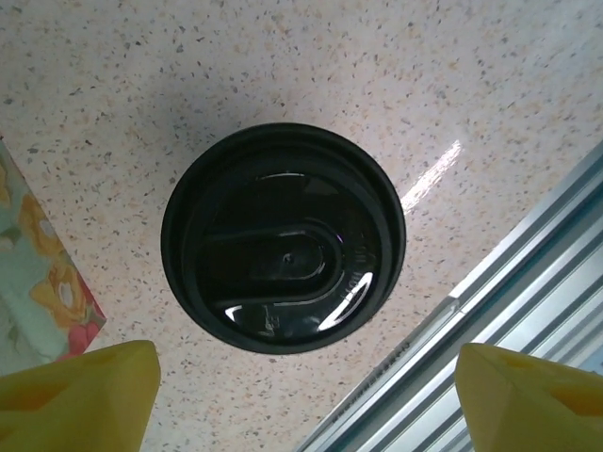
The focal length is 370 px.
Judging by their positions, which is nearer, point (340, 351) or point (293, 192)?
point (293, 192)

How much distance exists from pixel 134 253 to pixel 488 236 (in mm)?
228

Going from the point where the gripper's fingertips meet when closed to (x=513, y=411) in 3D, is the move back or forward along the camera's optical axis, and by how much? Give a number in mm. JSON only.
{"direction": "back", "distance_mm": 24}

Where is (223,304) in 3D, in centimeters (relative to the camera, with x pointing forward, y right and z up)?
(12.4, -2.6, -2.7)

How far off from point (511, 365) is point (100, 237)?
0.706 feet

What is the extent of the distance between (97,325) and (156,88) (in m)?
0.143

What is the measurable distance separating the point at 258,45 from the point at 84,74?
0.093 meters

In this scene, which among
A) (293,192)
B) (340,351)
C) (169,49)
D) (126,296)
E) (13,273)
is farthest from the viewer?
(340,351)

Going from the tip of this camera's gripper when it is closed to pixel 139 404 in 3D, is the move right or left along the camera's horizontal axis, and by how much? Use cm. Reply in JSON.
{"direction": "left", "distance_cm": 3.9}

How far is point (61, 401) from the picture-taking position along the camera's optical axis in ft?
0.206

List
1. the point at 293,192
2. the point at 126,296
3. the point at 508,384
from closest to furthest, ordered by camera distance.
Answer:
1. the point at 508,384
2. the point at 293,192
3. the point at 126,296

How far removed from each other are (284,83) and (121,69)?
8.7cm

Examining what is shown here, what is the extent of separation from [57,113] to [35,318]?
0.350 feet

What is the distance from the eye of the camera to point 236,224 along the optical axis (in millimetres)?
119

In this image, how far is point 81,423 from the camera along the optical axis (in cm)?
6.4

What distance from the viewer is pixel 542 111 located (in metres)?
0.226

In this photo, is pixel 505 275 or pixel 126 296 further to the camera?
pixel 505 275

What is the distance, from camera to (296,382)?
259 mm

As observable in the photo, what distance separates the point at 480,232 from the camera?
0.244m

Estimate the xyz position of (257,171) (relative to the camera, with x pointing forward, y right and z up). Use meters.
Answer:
(0.115, -0.014, 0.017)

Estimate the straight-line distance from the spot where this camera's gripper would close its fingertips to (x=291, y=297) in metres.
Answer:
0.035

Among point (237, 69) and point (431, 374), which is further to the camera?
point (431, 374)

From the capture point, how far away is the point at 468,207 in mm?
238

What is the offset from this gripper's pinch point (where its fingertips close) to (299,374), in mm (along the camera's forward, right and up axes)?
(164, -3, -71)

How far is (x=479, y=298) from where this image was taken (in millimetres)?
268

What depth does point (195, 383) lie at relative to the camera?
250mm

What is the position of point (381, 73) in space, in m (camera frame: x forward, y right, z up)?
(0.209, 0.046, 0.087)
